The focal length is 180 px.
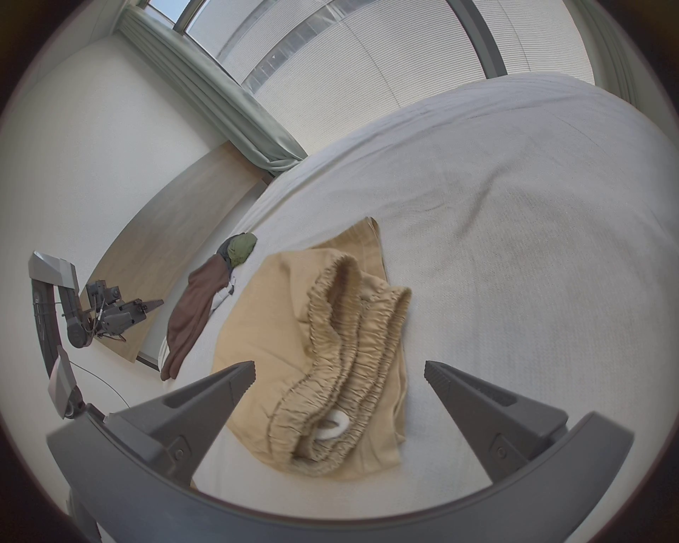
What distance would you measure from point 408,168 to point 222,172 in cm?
123.7

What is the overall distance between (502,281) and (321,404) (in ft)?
0.489

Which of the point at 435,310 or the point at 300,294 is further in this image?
the point at 300,294

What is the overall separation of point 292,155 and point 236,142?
415 mm

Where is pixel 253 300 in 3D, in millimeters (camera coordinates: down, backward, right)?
(37, -226, -112)

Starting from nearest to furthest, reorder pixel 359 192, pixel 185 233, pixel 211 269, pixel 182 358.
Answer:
pixel 359 192, pixel 182 358, pixel 211 269, pixel 185 233

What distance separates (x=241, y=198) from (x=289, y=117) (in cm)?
64.8

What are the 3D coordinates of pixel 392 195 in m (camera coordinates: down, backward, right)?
(-0.111, -0.249, 0.077)

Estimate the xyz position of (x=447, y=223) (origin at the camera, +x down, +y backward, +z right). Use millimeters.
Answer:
(-48, -163, 108)

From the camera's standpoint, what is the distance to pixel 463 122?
0.896 ft

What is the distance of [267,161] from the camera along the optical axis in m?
1.111

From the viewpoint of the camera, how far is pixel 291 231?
1.294 feet

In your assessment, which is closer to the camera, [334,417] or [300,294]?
[334,417]

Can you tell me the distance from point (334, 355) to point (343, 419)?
4.4 centimetres

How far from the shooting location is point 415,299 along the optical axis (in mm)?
142

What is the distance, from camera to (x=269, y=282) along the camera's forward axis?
0.773 ft

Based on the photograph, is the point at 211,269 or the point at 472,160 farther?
the point at 211,269

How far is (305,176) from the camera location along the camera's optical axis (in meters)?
0.697

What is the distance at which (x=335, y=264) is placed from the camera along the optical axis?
0.434ft

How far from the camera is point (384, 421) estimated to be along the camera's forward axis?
9.9 centimetres

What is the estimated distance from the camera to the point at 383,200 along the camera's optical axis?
25.3cm

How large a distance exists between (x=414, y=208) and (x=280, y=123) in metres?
1.371

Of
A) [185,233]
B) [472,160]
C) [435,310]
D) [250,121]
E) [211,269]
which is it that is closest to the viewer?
[435,310]
